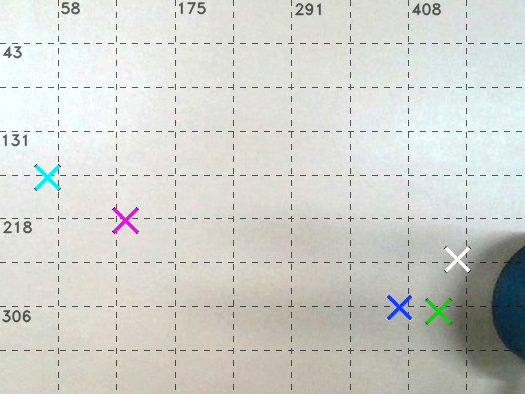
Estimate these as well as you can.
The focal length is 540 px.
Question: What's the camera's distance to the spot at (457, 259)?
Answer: 64.6 cm

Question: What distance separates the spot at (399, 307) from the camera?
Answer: 63.8 cm

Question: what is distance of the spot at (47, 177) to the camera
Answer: 56.3 cm

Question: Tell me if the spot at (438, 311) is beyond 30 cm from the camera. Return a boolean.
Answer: true

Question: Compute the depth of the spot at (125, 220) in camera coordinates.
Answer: 58.0 cm

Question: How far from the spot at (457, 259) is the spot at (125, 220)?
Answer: 38.2 cm

